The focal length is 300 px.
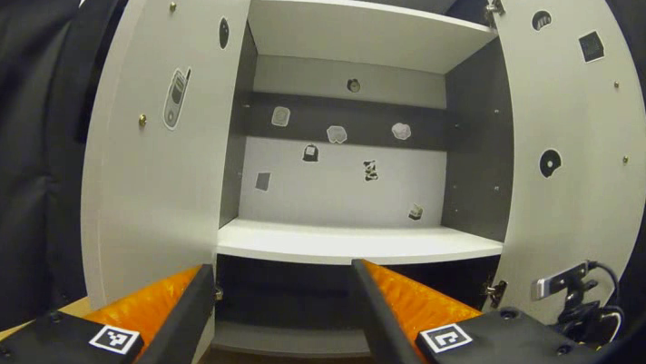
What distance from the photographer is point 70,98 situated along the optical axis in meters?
0.660

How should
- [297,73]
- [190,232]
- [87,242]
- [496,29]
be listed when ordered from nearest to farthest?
1. [87,242]
2. [190,232]
3. [496,29]
4. [297,73]

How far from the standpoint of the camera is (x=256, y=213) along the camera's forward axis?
665 mm

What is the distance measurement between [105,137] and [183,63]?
4.88 inches

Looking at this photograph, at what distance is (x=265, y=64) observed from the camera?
2.039 ft

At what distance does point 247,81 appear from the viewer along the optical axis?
0.546 meters

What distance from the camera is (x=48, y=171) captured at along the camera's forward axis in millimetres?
630

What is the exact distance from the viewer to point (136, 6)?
125 mm

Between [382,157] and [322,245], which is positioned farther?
[382,157]

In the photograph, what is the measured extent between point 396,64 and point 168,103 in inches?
23.74

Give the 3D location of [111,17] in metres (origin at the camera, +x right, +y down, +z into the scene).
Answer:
(-0.802, -0.688, 0.716)

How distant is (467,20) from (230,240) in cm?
70.2

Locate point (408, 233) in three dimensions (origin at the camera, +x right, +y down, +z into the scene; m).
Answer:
(0.181, 0.127, 0.589)

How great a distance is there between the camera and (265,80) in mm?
628

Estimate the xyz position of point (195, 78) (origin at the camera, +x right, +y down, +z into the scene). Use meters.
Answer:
(-0.122, -0.111, 0.242)

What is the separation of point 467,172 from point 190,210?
559 millimetres

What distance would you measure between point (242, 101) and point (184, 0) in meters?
0.361

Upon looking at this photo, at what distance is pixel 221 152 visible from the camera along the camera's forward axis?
1.195ft

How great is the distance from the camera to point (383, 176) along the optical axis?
2.227ft

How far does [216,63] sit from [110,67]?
18.7 cm

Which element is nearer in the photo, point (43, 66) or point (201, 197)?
point (201, 197)

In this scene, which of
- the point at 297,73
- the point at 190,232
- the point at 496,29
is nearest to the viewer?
the point at 190,232

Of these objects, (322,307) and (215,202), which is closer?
(215,202)
